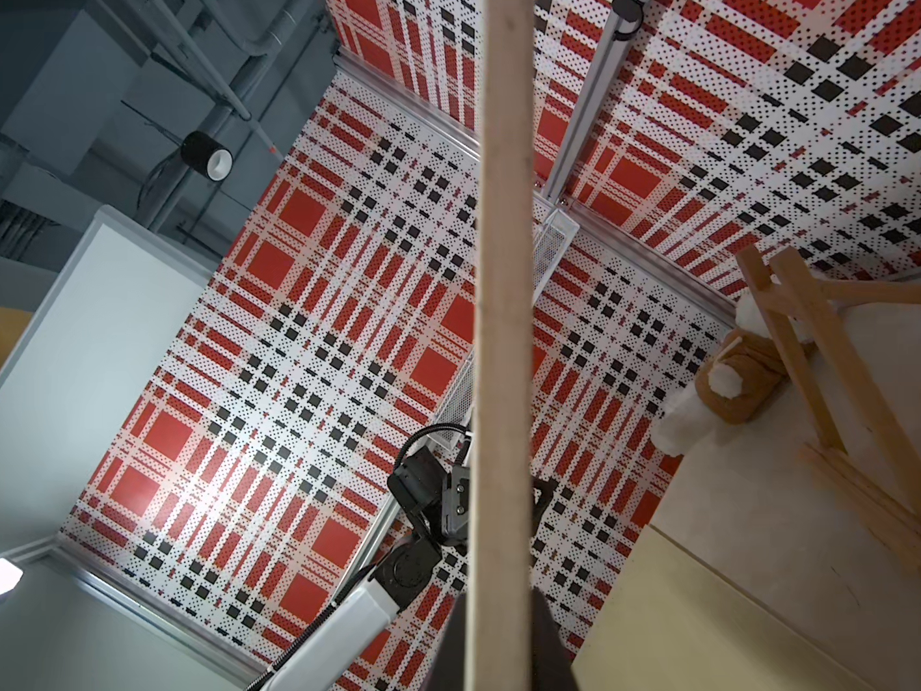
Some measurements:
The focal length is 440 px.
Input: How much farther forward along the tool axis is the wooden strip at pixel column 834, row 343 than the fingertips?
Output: 9.2 in
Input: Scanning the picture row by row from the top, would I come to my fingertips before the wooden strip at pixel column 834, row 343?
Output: no
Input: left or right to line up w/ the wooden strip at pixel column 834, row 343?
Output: right
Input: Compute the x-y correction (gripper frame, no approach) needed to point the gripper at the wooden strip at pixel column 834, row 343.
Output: right 10.0 in and down 1.4 in
